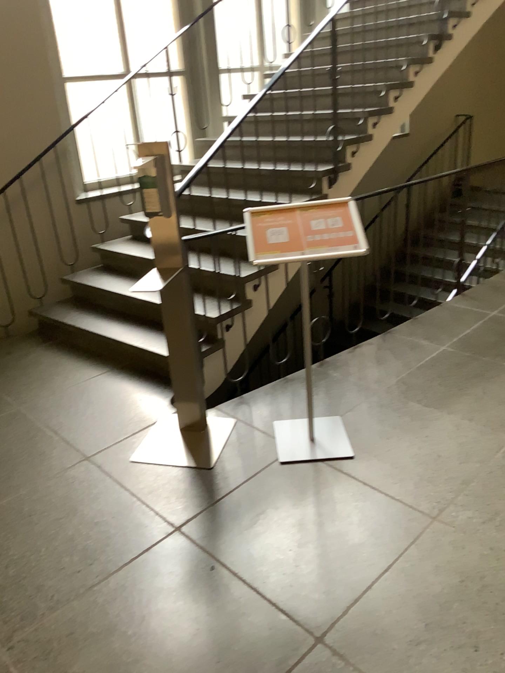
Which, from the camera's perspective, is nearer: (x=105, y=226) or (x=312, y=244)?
(x=312, y=244)

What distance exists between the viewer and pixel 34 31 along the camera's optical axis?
4.00m

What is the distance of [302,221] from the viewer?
221 centimetres

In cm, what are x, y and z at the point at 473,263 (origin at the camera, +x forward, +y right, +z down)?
(408, 163, -49)

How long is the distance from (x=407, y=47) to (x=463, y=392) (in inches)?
112

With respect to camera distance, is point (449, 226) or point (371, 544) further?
point (449, 226)

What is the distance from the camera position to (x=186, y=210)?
4.29 m

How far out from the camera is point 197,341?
2.93m

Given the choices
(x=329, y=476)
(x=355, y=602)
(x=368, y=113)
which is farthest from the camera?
(x=368, y=113)

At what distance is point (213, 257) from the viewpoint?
375cm

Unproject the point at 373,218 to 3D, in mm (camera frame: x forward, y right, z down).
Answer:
(3398, 745, -677)

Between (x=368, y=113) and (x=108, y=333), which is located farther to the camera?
(x=368, y=113)

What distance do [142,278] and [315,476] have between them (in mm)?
2125

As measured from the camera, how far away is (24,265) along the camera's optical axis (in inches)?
166

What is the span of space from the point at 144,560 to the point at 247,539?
1.22 ft

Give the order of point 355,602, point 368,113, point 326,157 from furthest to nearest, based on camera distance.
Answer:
point 368,113 → point 326,157 → point 355,602

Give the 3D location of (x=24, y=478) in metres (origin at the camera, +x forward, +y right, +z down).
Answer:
(2.46, -1.01, 0.66)

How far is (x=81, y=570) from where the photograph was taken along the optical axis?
1948 mm

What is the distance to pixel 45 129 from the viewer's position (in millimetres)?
4211

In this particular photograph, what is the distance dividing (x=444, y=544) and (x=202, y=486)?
0.96 meters

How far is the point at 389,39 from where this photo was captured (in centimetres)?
404

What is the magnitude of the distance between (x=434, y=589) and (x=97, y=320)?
9.10 feet

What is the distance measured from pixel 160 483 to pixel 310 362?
49.0 inches
